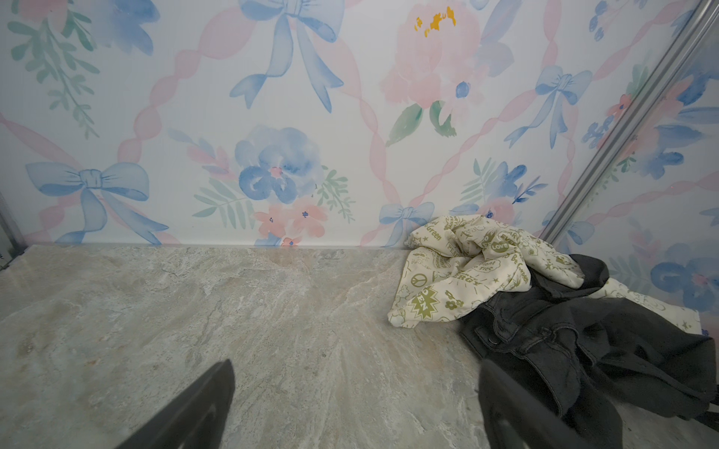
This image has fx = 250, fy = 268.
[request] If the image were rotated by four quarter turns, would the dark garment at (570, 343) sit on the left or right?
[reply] right
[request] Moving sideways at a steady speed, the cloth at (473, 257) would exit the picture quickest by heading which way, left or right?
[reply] right
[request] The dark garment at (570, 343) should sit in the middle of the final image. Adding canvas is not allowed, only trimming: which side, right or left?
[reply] left
